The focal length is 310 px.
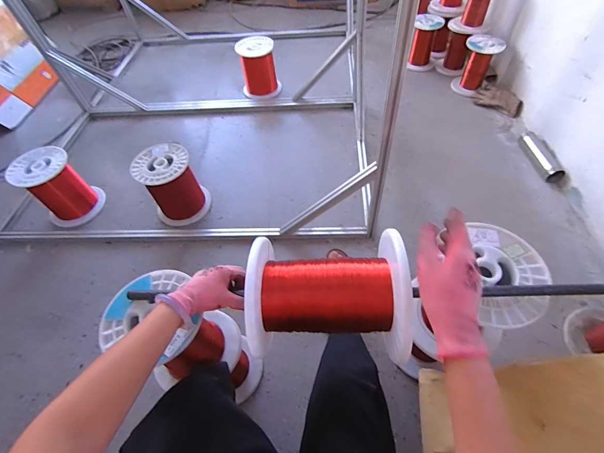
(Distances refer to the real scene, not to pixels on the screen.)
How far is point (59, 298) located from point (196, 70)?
1.40 meters

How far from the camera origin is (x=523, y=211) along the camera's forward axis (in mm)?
1168

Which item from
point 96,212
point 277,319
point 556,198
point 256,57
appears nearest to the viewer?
point 277,319

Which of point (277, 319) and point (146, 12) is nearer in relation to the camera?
point (277, 319)

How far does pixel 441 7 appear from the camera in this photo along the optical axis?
1.64 meters

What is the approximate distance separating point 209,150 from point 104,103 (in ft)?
2.25

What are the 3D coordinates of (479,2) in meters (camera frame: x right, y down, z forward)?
(0.815, -1.027, 1.400)

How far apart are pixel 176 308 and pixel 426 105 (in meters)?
1.49

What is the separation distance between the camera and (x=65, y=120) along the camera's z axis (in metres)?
1.64

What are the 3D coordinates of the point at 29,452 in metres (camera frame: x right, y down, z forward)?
(-0.239, 0.198, 0.280)

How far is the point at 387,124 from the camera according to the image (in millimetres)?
724

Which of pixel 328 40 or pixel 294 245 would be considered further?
pixel 328 40

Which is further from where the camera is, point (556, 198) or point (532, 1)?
point (532, 1)

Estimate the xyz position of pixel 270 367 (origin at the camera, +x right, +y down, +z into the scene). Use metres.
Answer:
(-0.089, 0.402, 0.887)

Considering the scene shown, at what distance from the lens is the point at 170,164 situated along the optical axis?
3.518ft

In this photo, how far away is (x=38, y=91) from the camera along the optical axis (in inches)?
71.40

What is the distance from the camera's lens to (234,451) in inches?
17.96

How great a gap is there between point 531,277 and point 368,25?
3.845ft

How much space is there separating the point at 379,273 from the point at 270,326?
192 millimetres

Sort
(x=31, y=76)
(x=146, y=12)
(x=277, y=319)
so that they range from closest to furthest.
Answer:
(x=277, y=319), (x=31, y=76), (x=146, y=12)

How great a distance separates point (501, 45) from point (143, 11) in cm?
208.2

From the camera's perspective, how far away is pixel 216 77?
5.863ft

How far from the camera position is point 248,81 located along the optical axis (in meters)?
1.60
